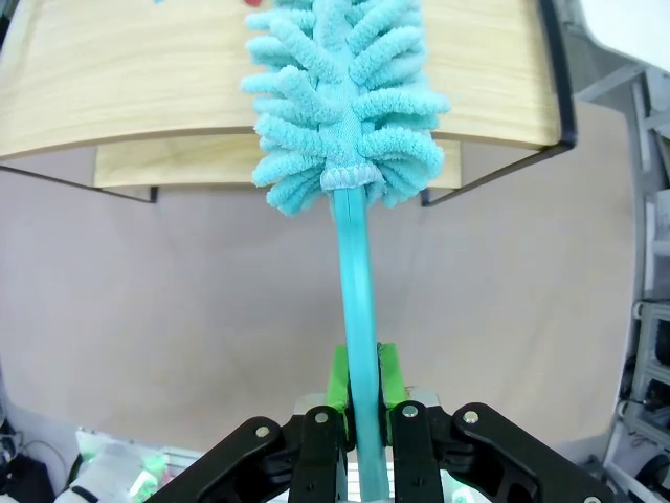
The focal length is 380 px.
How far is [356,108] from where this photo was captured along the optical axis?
0.356 ft

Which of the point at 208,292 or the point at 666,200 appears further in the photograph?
the point at 666,200

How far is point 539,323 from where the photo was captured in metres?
0.536

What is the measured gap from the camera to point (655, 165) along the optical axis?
142.1 centimetres

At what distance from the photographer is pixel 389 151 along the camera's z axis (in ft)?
0.357

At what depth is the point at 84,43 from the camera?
0.582 feet

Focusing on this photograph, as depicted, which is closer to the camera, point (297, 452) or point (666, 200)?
point (297, 452)

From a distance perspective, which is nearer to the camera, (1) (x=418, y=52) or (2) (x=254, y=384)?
(1) (x=418, y=52)

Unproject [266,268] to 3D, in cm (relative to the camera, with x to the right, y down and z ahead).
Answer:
(-10.4, 1.5, 52.5)

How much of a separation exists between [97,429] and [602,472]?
2172mm

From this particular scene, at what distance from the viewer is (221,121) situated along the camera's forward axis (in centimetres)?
18.0

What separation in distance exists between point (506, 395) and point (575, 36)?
1.717 metres

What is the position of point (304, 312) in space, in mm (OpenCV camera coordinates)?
(-51, 76, 528)

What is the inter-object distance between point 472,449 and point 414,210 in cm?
45.6

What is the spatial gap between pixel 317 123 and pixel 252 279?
43.8 cm

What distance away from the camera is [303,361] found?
0.531m

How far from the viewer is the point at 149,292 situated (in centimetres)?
52.3

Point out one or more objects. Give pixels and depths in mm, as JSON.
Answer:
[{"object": "top board", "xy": [126, 94], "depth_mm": 179}, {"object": "teal fluffy duster", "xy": [345, 105], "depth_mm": 109}]
